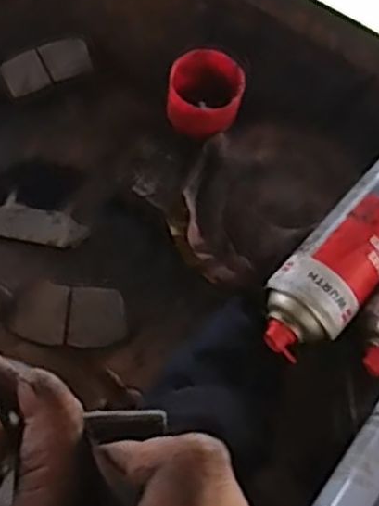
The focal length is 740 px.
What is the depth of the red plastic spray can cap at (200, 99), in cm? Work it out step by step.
Endpoints: (204, 48), (204, 139)
Physical span ≈ 8.0 cm
Span in pixels = 139 - 48 = 91 px
Distance from the camera = focal length · physical span / span in pixels = 740 · 8.0 / 91 = 65.1 cm
